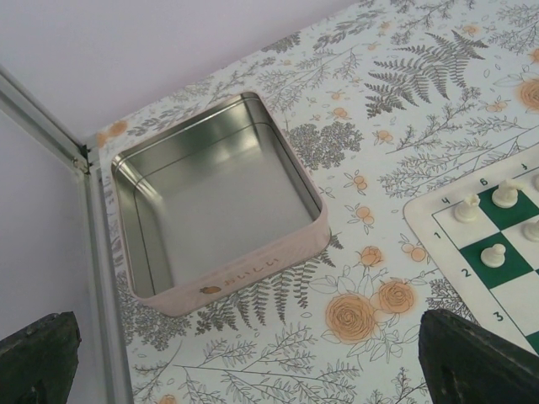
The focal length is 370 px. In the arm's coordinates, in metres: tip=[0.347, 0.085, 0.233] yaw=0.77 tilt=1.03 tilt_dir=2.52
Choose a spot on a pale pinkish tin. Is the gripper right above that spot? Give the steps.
Pale pinkish tin: at (252, 268)
Spot straight below the gripper: (332, 399)
Gap right in the picture ≈ -0.051 m
Gap up in the picture ≈ 0.098 m
Picture right, in the arm's axes = (cos(yaw), sin(yaw)) = (cos(0.77), sin(0.77)) = (0.718, 0.696)
Picture up, in the arm's axes = (-sin(yaw), cos(yaw)) = (-0.696, 0.718)
Move = gap right * picture right + gap up * picture up = -0.051 * (0.718, 0.696) + 0.098 * (-0.696, 0.718) = (-0.105, 0.035) m
Goal = tip + move = (0.347, 0.085) + (-0.105, 0.035) = (0.242, 0.120) m
Length of the move = sqrt((-0.105)^2 + 0.035^2) = 0.111 m
Lined up (within 0.02 m)? 0.111 >= 0.02, so no
